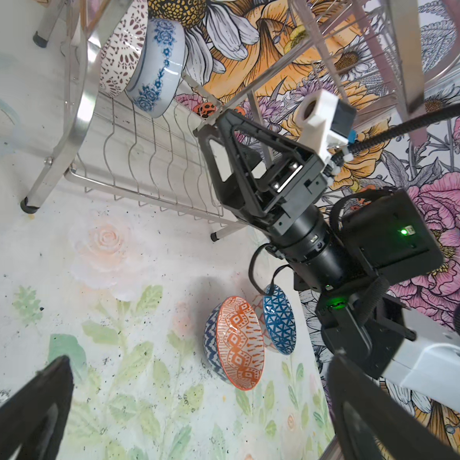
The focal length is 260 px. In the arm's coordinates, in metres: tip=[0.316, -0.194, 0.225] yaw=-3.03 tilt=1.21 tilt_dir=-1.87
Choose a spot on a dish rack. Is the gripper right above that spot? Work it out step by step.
Dish rack: pixel (147, 166)
Spot straight below the gripper: (11, 390)
Error right in the picture ≈ 0.095 m
Error up in the picture ≈ 0.296 m
Picture right, in the arm's axes = (cos(yaw), sin(yaw)) = (cos(-3.03), sin(-3.03)) = (-0.994, -0.111)
Picture up, in the arm's axes = (-sin(yaw), cos(yaw)) = (0.111, -0.994)
Move = error right × picture right + error up × picture up = 0.095 × (-0.994, -0.111) + 0.296 × (0.111, -0.994) = (-0.062, -0.305) m
Goal = tip + move = (0.316, -0.194) + (-0.062, -0.305) = (0.254, -0.499) m
Length of the move = √((-0.062)² + (-0.305)²) = 0.311 m
Lined up (within 0.02 m)? 0.311 ≥ 0.02, so no
